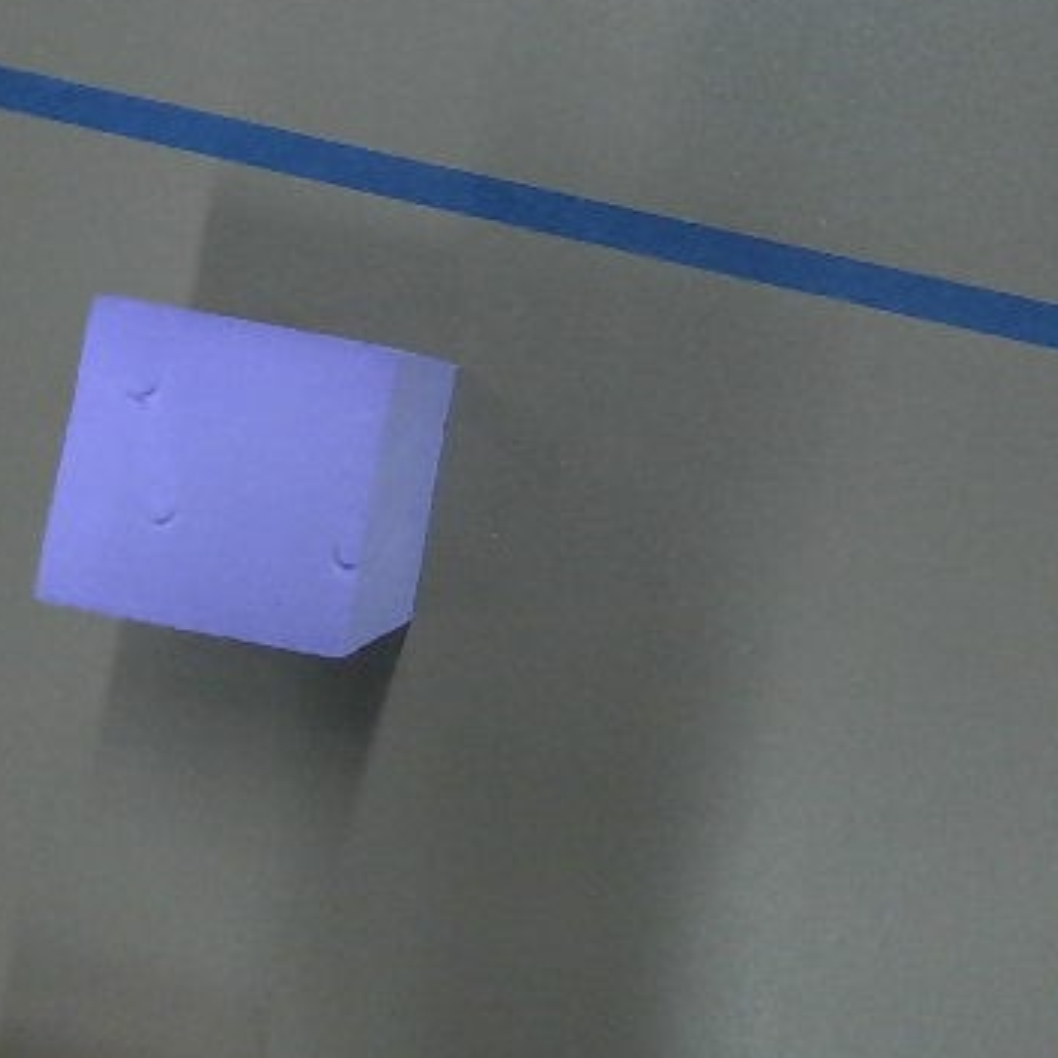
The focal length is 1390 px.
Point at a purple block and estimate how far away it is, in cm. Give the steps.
Location: (245, 480)
Edges: (65, 446), (426, 515)
Size in pixels = √((426 − 65)² + (515 − 446)²) = 368 px
Actual size ≈ 7.6 cm
Depth = focal length × actual size / size in pixels = 1390 × 7.6 / 368 = 28.7 cm
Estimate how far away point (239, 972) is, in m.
0.323
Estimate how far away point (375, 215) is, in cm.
32.8
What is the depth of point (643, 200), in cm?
32.5
